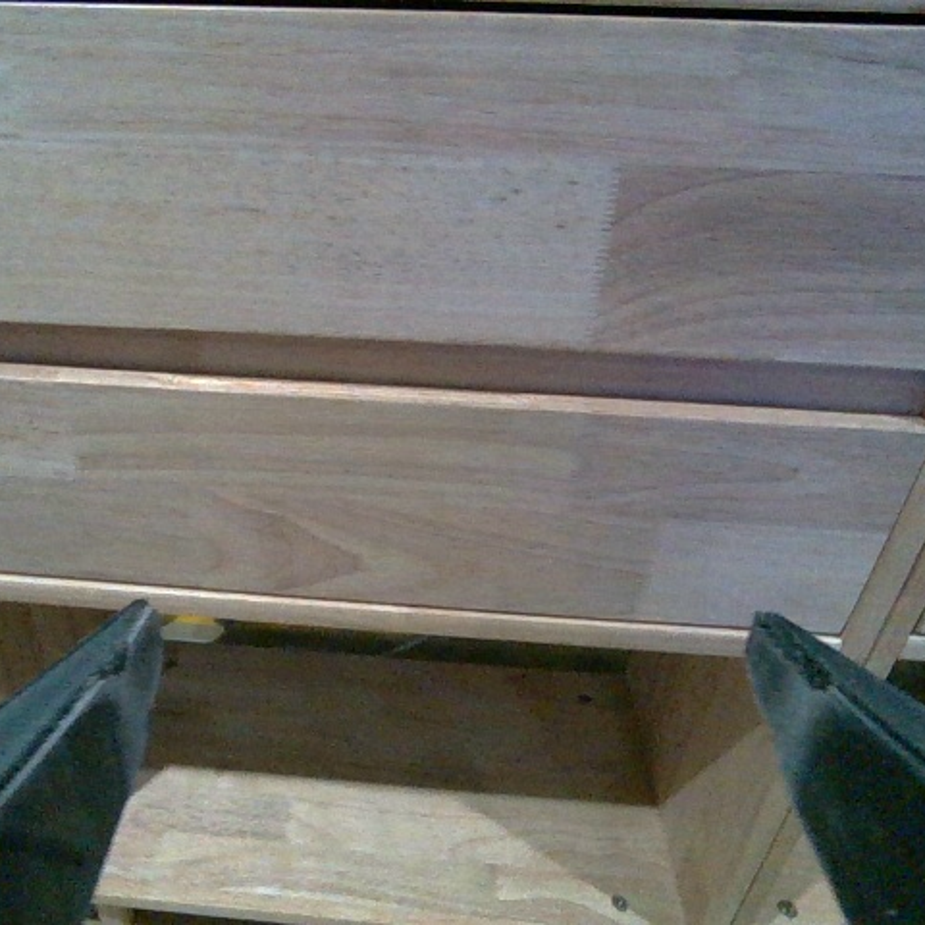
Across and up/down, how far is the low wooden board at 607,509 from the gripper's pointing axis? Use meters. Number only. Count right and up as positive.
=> (+0.105, -0.140)
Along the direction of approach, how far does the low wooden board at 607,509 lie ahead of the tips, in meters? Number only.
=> 0.249
